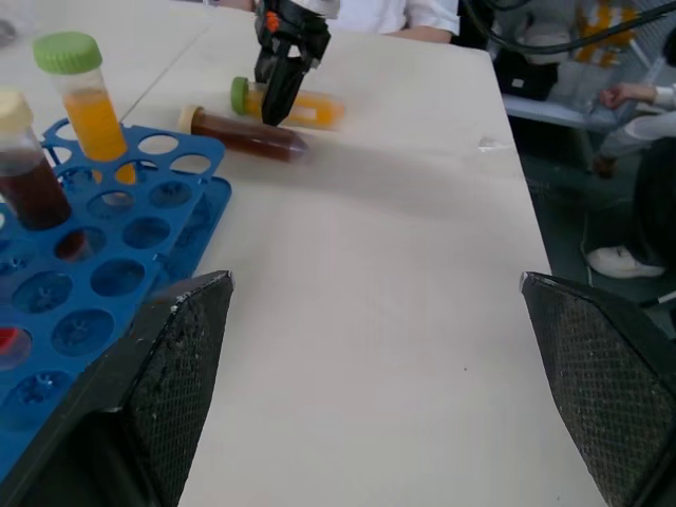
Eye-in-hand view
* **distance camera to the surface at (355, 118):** 448 millimetres
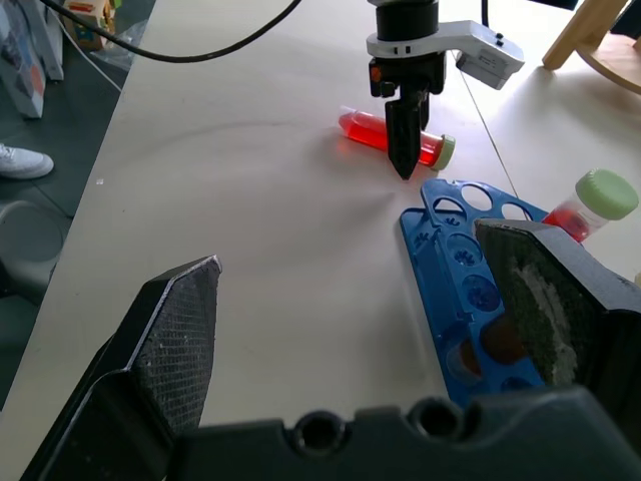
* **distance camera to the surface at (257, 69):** 418 millimetres
